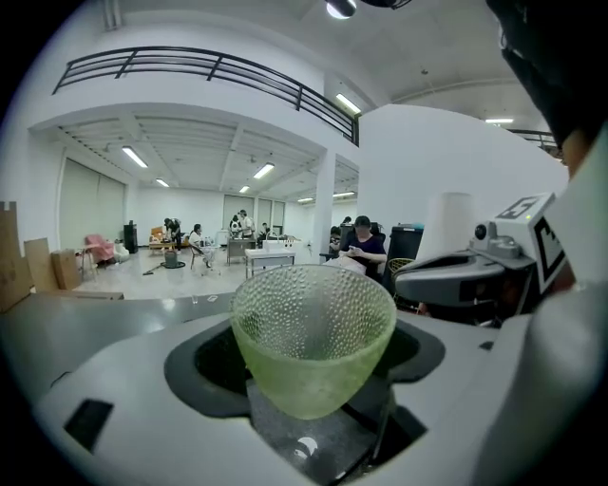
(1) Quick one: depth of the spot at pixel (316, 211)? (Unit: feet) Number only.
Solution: 9
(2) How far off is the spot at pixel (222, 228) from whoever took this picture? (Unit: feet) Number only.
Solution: 19
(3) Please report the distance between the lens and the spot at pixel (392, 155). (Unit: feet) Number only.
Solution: 8
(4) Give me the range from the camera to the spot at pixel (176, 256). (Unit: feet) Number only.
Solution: 10
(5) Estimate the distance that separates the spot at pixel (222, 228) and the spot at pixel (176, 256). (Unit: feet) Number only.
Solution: 10
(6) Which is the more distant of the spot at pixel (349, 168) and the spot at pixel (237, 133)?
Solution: spot at pixel (349, 168)
